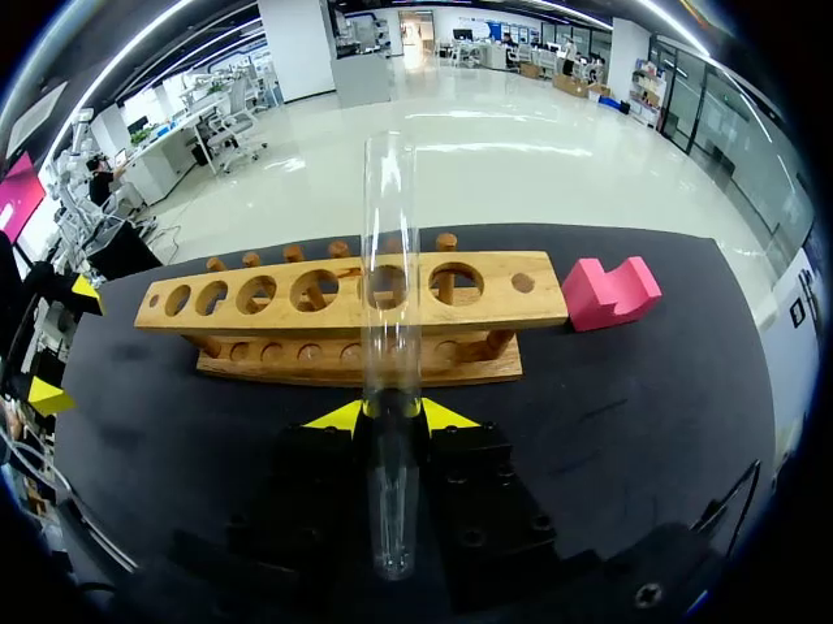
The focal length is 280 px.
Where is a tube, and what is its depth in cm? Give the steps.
Pixel: (392, 332)
Endpoints: (363, 357), (419, 356)
Apparent size = √((419 − 363)² + (357 − 356)²) = 56 px
Actual size ≈ 2.1 cm
Distance from the camera = focal length × actual size / apparent size = 280 × 2.1 / 56 = 10.5 cm
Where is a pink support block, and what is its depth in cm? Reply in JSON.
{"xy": [603, 299], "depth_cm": 15.0}
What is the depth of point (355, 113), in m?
2.678
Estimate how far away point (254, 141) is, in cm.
252.6
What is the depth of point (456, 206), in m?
1.532
